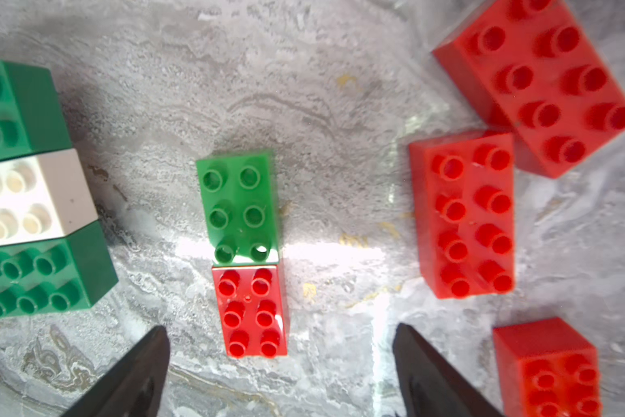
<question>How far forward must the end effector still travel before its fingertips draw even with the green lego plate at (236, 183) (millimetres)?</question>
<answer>42 millimetres or so.</answer>
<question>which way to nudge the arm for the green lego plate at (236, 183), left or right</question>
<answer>That's left.</answer>
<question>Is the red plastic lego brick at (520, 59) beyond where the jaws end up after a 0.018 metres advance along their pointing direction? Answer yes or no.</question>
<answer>yes</answer>
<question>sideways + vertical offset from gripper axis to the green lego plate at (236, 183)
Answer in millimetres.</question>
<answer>To center the green lego plate at (236, 183) on the tool axis, the gripper moves 19 millimetres to the left and 37 millimetres up.</answer>
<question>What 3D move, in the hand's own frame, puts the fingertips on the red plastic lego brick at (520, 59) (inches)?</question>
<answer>Using the gripper's own axes, the move from the fingertips to the red plastic lego brick at (520, 59) is 3.3 inches to the right, 3.2 inches up and 1.7 inches forward.</answer>
